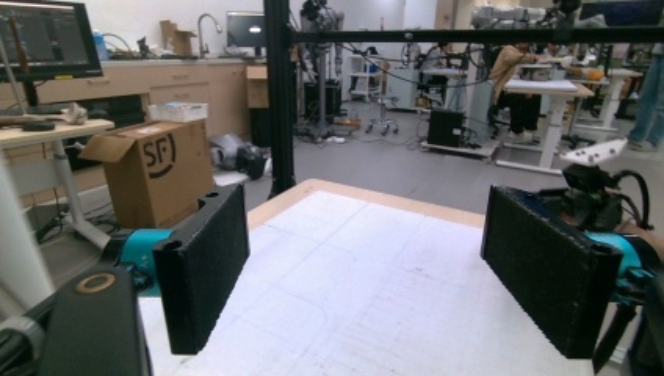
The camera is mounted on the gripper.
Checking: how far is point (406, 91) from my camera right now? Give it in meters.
5.34 meters
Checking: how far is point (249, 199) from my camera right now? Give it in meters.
2.26 meters
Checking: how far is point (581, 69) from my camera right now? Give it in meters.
3.32 meters
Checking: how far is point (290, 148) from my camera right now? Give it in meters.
1.58 meters
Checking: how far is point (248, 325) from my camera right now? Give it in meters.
0.41 meters
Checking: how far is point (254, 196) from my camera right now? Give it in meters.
2.29 meters
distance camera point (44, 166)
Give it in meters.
1.62 meters
